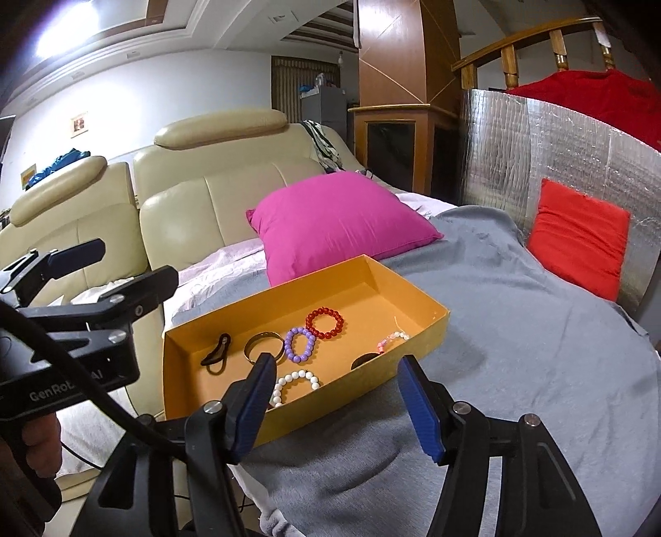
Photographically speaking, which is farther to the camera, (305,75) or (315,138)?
(305,75)

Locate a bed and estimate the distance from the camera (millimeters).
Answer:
(516,331), 352 millimeters

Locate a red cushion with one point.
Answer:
(578, 239)

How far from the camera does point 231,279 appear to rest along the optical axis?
53.2cm

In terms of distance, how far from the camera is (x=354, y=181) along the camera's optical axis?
621mm

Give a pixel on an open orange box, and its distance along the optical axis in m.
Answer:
[372,374], 0.274 m

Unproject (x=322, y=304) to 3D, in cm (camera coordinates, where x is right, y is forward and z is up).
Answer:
(-2.0, 43.4, -2.2)

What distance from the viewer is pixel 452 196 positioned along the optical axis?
104.9 cm

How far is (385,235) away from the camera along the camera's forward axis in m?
0.514

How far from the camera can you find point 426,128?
0.794m

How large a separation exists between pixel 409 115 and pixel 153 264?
106.4cm

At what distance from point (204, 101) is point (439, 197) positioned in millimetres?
3839

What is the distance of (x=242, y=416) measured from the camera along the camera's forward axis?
77 mm

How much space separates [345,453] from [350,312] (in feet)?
0.748

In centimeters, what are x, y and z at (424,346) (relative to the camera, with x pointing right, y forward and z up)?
(11.6, 30.9, -7.0)

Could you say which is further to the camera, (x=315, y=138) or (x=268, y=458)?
(x=315, y=138)

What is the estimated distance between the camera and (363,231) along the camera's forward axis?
0.502 metres

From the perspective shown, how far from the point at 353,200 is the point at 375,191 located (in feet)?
0.247

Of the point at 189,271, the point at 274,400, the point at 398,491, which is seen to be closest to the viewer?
the point at 398,491

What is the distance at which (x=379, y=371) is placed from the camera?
0.277 metres
